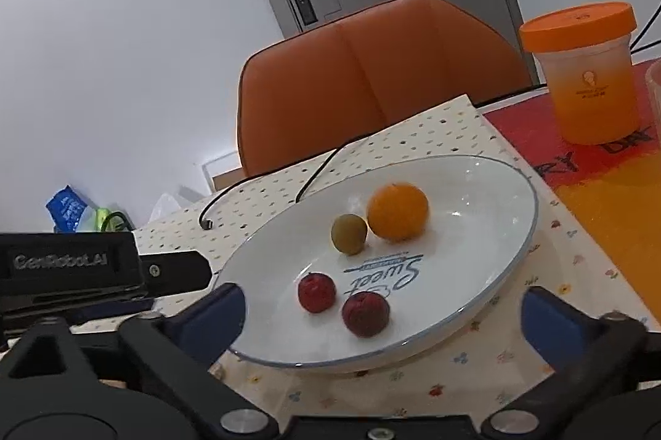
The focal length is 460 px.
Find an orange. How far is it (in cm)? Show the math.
Location: (400, 207)
Endpoints: (367, 212), (428, 212)
Size in the image = 428 - 367 = 61 px
Actual size ~ 4.2 cm
Depth = focal length * actual size / size in the image = 460 * 4.2 / 61 = 31.7 cm
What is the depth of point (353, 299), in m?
0.245
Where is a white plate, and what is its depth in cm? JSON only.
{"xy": [434, 279], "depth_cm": 27.1}
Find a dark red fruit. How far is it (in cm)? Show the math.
Location: (366, 312)
Endpoints: (349, 330), (383, 296)
Size in the image = sqrt((383 - 349)**2 + (330 - 296)**2) = 48 px
Actual size ~ 2.6 cm
Depth = focal length * actual size / size in the image = 460 * 2.6 / 48 = 24.9 cm
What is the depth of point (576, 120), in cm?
36.7
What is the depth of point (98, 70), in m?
1.673
